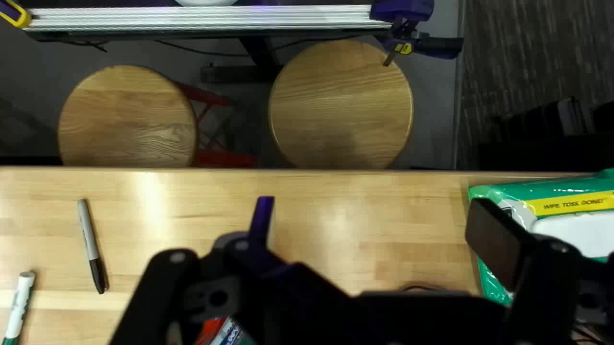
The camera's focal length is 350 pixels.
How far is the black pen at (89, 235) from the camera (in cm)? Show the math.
Physical span ~ 13.3 cm
Opposite edges: (80, 199), (103, 291)
Apparent span = sqrt((103 - 80)**2 + (291 - 199)**2) = 95 px
Depth = focal length * physical span / apparent span = 350 * 13.3 / 95 = 49.0 cm
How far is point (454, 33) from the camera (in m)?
1.444
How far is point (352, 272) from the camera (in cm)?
49.0
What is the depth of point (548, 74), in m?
1.432
